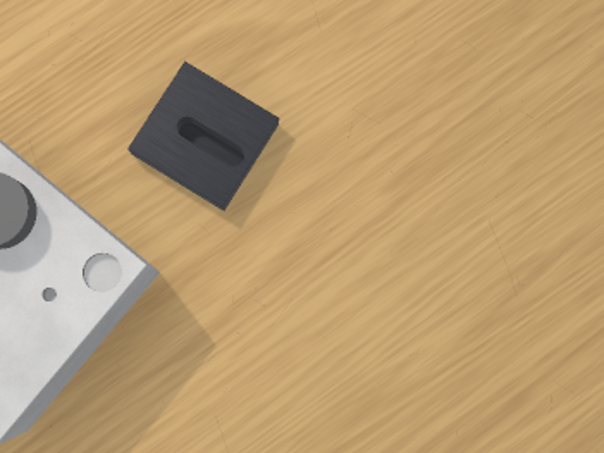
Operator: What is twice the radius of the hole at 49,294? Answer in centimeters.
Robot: 0.9 cm
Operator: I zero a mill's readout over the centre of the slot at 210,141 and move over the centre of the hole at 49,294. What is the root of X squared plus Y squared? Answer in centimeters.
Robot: 14.1 cm
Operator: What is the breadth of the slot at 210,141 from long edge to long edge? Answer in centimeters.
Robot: 1.5 cm
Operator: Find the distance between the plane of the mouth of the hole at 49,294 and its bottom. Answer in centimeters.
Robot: 0.8 cm
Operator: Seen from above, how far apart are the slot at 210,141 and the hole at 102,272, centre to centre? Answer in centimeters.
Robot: 11.1 cm
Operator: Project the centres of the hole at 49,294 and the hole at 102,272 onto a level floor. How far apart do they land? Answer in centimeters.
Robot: 3.4 cm
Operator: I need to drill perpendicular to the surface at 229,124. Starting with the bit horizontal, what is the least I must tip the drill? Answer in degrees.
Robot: 89 deg
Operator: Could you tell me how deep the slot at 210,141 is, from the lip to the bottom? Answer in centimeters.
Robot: 1.9 cm
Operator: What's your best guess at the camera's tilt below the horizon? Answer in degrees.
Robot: 83 deg
